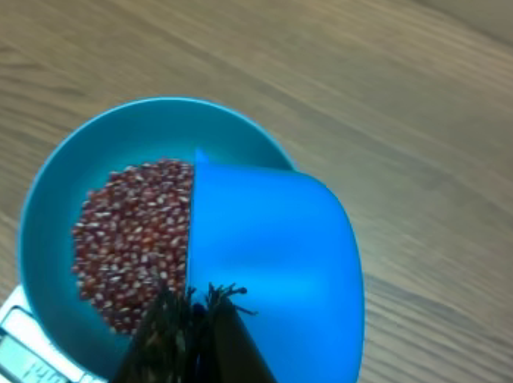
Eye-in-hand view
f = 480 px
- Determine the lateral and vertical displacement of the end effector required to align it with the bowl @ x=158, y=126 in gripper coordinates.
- left by 32 mm, down by 50 mm
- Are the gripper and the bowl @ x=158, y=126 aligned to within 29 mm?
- no
